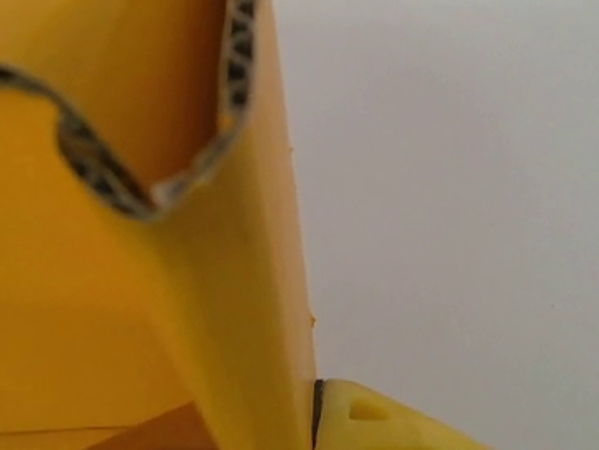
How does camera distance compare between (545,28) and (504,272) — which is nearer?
(504,272)

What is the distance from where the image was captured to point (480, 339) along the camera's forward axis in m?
0.253

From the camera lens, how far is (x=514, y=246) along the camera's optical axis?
10.54 inches

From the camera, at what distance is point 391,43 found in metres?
0.326

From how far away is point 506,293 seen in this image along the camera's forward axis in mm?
260

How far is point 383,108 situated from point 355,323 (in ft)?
0.353

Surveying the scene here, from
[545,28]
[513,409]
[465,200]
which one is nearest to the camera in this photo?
[513,409]

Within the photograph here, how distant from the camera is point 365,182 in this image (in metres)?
0.291

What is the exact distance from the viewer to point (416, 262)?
0.270m

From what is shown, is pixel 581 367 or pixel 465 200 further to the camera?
pixel 465 200

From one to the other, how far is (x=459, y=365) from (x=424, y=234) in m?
0.057

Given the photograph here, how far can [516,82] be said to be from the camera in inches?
11.98

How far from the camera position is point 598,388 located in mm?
239

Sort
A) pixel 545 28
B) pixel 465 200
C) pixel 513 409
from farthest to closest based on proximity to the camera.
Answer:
1. pixel 545 28
2. pixel 465 200
3. pixel 513 409

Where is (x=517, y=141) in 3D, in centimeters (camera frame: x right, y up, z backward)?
(10.0, 3.8, -29.0)

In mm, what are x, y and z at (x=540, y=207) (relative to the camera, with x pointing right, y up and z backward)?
(104, 8, -274)

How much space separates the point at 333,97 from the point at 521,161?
3.73 inches

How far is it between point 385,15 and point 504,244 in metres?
0.143

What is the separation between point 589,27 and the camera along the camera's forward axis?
31.4 cm

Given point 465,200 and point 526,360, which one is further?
point 465,200

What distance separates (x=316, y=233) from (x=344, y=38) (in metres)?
0.114

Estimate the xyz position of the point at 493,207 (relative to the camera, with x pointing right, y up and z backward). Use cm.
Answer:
(8.4, 0.8, -27.7)

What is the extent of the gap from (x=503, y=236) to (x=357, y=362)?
8.1 centimetres
